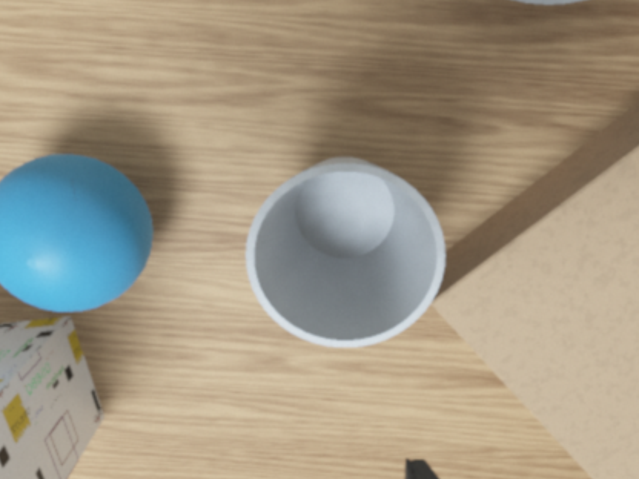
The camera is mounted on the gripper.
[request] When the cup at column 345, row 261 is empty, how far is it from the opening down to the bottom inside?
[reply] About 5.1cm.
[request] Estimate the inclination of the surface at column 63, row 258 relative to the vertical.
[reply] About 68 deg.
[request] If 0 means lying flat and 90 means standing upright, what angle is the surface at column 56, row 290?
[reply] About 25 deg.
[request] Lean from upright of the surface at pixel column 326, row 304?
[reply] About 10 deg.
